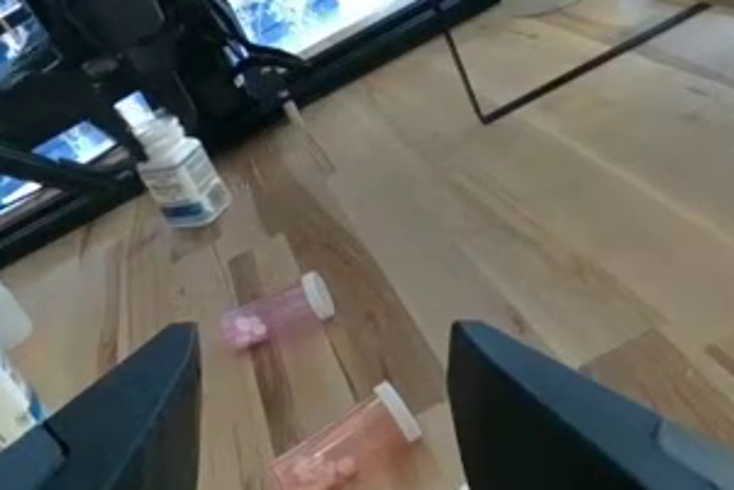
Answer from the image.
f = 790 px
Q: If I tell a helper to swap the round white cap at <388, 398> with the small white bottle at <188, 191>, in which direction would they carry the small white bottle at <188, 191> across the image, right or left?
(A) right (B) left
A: (A)
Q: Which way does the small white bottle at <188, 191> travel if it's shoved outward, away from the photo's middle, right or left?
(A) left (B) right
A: (A)
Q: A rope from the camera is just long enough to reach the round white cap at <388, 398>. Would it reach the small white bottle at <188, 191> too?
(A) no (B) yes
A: (A)
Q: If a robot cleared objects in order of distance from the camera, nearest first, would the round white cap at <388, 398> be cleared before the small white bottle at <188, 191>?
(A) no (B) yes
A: (B)
